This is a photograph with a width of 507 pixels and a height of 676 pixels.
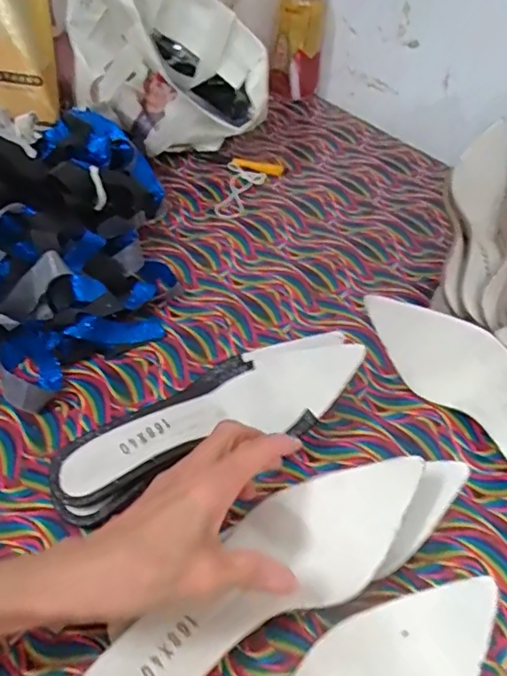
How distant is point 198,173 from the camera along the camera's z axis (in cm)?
74.5

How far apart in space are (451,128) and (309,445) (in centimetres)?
55.8

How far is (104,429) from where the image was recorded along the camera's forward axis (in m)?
0.429

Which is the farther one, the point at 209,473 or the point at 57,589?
the point at 209,473

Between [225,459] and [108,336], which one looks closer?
[225,459]

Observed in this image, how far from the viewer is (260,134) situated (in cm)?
83.6

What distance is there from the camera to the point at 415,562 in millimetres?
402

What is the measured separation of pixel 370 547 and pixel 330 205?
0.463 metres

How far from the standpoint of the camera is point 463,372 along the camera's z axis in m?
0.485

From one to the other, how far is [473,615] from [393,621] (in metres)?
0.048

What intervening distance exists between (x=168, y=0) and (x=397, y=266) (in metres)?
0.450

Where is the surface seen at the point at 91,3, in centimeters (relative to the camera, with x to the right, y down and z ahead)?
(-22.0, -45.4, 73.7)

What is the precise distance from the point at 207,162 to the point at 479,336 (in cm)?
45.6

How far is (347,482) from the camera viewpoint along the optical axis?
0.375m

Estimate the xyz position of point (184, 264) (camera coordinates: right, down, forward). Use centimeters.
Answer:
(-7.7, -8.1, 60.7)

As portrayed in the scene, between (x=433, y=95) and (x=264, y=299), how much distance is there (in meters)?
0.445

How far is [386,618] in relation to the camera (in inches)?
13.87

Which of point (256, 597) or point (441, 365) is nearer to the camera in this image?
point (256, 597)

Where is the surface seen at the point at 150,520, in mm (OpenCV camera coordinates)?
(-57, 100, 298)

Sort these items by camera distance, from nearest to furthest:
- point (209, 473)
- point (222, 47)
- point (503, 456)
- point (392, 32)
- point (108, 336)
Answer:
point (209, 473) < point (503, 456) < point (108, 336) < point (222, 47) < point (392, 32)

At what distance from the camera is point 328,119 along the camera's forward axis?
0.886 m

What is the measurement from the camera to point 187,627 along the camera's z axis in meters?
0.339

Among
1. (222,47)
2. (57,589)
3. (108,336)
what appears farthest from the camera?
(222,47)
